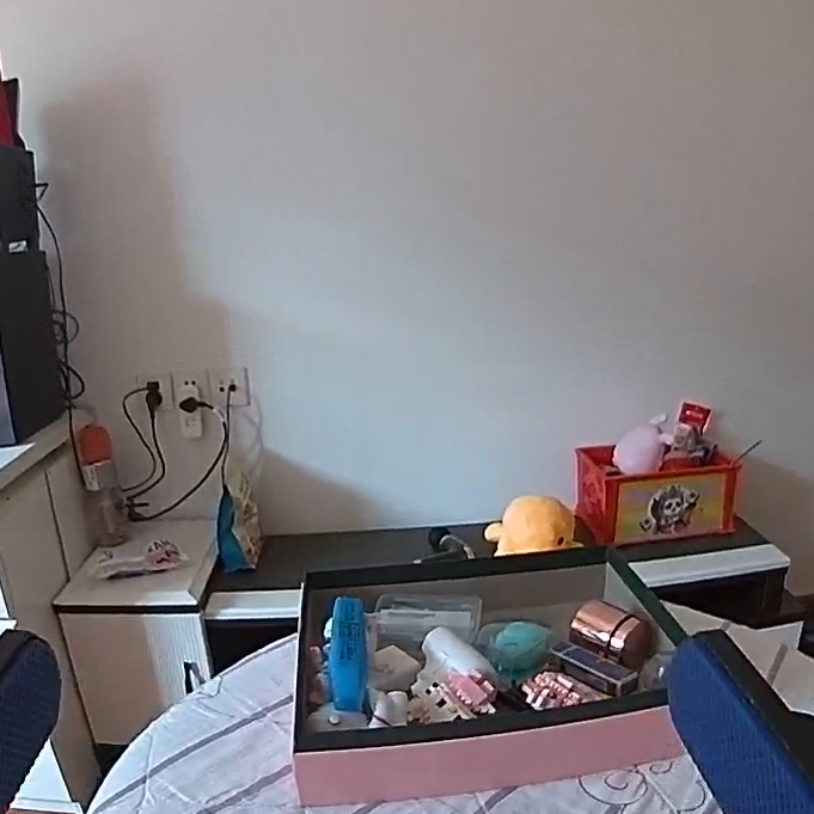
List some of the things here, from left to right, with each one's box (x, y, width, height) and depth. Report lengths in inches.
- pink box: [292, 549, 393, 257], 16.4 in
- blue plastic bottle: [326, 596, 42, 118], 18.6 in
- yellow plush toy: [485, 496, 90, 60], 54.5 in
- copper cylinder: [569, 600, 87, 69], 20.2 in
- red toy box: [575, 446, 166, 100], 57.1 in

